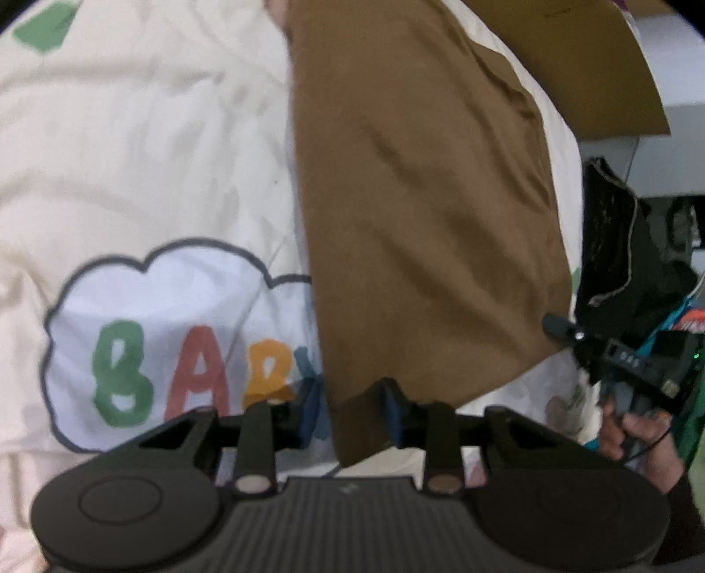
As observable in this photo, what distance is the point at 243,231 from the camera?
13.4 centimetres

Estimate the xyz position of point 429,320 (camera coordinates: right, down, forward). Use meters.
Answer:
(0.045, 0.008, 0.187)

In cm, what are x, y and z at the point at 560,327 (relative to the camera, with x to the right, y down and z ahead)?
(19.0, 1.9, 25.2)

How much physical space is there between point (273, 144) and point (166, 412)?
131mm

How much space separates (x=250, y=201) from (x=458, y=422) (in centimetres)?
12.1

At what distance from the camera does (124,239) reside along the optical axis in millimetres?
104

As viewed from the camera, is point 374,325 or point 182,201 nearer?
point 182,201

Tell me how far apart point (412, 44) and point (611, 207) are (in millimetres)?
390

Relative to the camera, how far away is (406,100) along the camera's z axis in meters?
0.18

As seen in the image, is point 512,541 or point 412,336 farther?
point 412,336

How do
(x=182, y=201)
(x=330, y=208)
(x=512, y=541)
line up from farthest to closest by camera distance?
(x=330, y=208) → (x=182, y=201) → (x=512, y=541)

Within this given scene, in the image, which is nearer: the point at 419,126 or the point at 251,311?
the point at 251,311

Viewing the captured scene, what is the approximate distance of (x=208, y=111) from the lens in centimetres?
12.0

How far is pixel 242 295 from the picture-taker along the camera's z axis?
0.14m

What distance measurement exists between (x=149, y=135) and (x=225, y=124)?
0.119 feet

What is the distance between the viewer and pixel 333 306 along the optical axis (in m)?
0.16

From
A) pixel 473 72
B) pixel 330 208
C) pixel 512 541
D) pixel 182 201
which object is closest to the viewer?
pixel 512 541

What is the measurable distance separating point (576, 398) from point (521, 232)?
0.939ft

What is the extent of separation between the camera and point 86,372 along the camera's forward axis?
0.09 m

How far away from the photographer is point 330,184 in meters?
0.16

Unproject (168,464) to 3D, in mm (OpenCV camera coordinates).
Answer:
(-42, 36, 60)

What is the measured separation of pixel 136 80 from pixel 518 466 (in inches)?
7.78

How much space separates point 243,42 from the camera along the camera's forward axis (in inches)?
4.89
